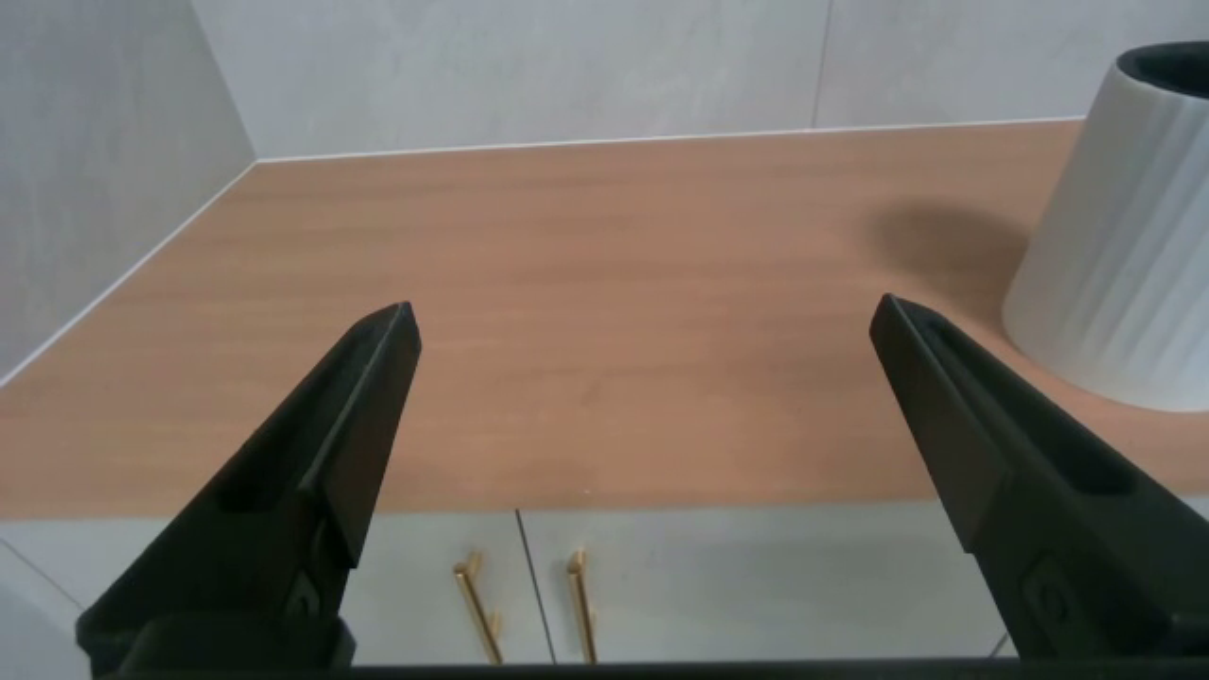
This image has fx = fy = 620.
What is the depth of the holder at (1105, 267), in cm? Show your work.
Actual size ≈ 21.2 cm
Endpoints: (1105, 80), (1105, 395)
Size in pixels = 395 - 80 = 315 px
Distance from the camera = focal length · actual size / size in pixels = 620 · 21.2 / 315 = 41.7 cm
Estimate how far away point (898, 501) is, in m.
0.383
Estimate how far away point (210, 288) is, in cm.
60.3
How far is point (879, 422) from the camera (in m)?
0.425
